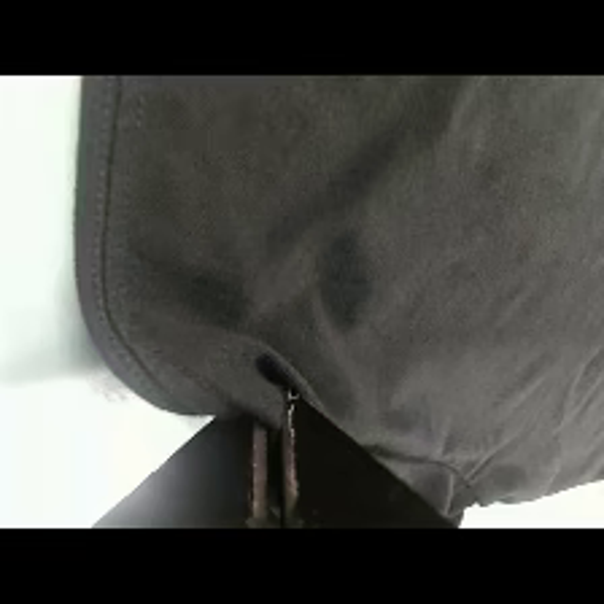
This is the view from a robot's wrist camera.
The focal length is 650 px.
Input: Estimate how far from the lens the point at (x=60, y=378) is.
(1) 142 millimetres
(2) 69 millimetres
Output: (1)
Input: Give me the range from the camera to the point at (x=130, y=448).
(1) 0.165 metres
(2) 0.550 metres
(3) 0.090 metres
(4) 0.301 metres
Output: (1)
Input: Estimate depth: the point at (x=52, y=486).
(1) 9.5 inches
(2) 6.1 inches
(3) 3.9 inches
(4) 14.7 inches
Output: (2)
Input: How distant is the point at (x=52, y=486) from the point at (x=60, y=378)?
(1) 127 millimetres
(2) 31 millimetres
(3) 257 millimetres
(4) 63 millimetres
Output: (2)
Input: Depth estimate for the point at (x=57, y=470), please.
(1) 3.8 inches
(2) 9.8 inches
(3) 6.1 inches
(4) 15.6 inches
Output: (3)
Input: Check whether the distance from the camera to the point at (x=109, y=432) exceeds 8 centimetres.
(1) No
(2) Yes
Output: (2)
